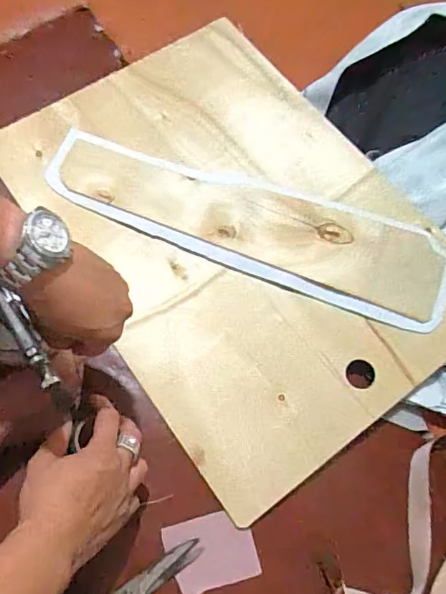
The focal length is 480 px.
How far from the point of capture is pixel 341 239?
2.029ft

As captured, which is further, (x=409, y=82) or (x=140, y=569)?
(x=409, y=82)

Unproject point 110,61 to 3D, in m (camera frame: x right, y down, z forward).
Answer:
(-0.170, -0.357, 0.707)

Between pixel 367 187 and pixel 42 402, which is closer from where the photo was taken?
pixel 42 402

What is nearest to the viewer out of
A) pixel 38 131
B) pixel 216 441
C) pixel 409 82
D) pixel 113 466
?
pixel 113 466

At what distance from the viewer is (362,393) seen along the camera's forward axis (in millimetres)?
575

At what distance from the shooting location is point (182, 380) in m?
0.579

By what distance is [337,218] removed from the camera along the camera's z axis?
2.055 feet

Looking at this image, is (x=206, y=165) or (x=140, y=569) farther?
(x=206, y=165)

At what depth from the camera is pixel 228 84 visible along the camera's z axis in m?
0.687

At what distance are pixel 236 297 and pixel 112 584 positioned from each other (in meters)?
0.334

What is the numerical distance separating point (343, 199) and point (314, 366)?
22.6 cm

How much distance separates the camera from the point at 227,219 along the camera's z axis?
2.023ft

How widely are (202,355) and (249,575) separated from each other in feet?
0.770

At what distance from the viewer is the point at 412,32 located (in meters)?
0.699

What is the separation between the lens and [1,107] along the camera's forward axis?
724 mm

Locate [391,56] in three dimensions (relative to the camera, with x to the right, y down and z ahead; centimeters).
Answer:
(24.0, -34.7, 69.4)

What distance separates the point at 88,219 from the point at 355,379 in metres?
0.388

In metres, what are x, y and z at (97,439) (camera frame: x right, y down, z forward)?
(-0.117, 0.131, 0.450)

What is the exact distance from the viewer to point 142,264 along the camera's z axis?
613mm

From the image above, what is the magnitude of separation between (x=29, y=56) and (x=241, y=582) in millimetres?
733

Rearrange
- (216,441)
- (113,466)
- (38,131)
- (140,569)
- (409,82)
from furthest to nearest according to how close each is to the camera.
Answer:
(409,82) → (38,131) → (216,441) → (140,569) → (113,466)

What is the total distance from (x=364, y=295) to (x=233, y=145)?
0.270m
